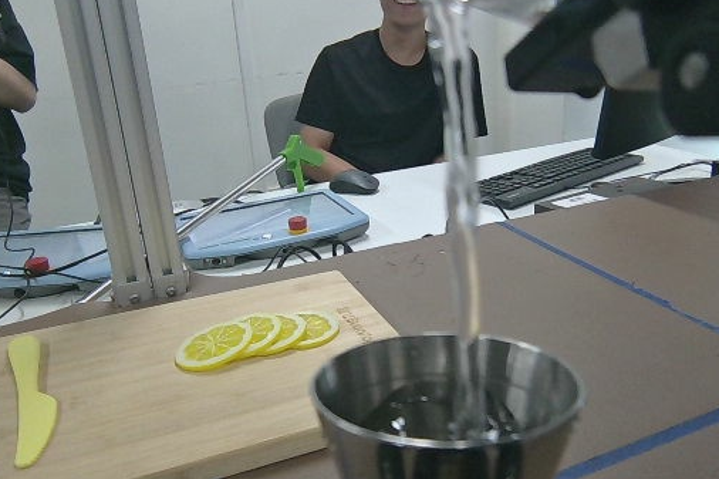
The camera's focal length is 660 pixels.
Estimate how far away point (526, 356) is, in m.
0.13
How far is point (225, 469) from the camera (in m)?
0.39
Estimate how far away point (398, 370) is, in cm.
13.8
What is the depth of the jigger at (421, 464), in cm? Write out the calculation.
True size ≈ 3.6 cm
Edge pixels: (337, 464), (557, 464)
Size in the image = 557 - 337 = 220 px
Depth = focal length · true size / size in the image = 660 · 3.6 / 220 = 10.8 cm
